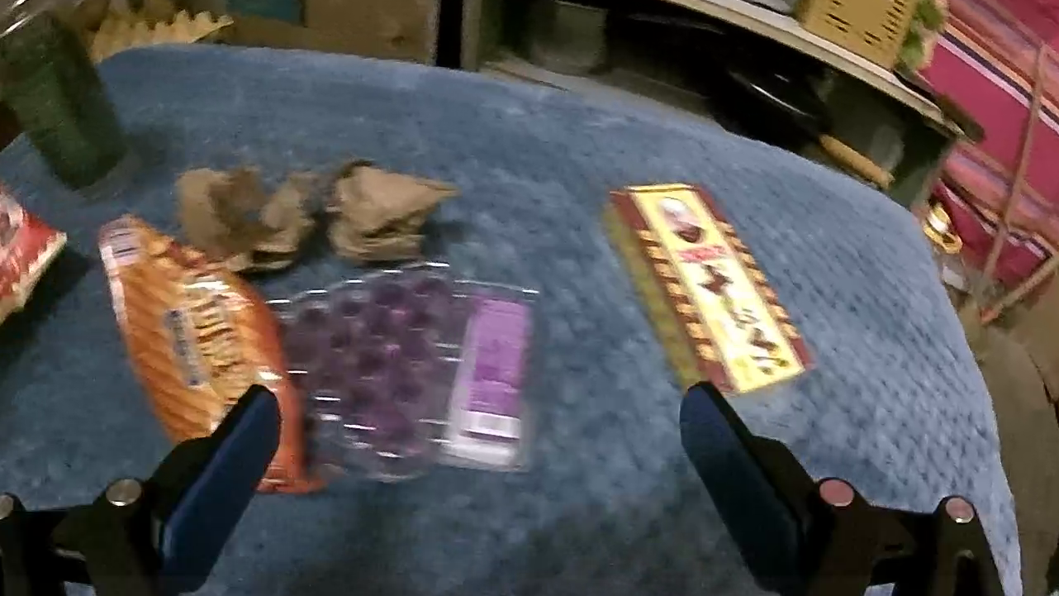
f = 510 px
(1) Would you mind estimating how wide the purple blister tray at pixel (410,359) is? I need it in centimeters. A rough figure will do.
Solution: That'd be about 9 centimeters.
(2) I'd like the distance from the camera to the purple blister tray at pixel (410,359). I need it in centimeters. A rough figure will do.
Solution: Estimated at 19 centimeters.
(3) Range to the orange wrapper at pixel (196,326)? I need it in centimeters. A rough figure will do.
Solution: Roughly 17 centimeters from the viewpoint.
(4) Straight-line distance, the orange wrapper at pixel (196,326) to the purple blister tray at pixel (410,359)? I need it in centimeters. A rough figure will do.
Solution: Just about 9 centimeters.
